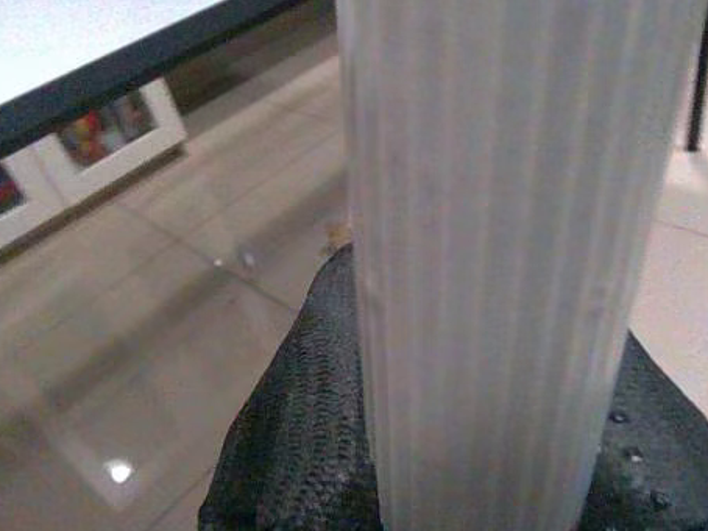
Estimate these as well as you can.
Please tell me the depth of the point at (607,527) as seen from the camera. I need it in centimetres. Return JSON. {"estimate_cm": 5.8}
Is the point at (361,413) in front of the point at (86,80), as seen from the camera? Return JSON. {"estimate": true}
So how far away from us is the point at (392,38) in this picture? I need it in centimetres. Return JSON. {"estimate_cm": 4.9}
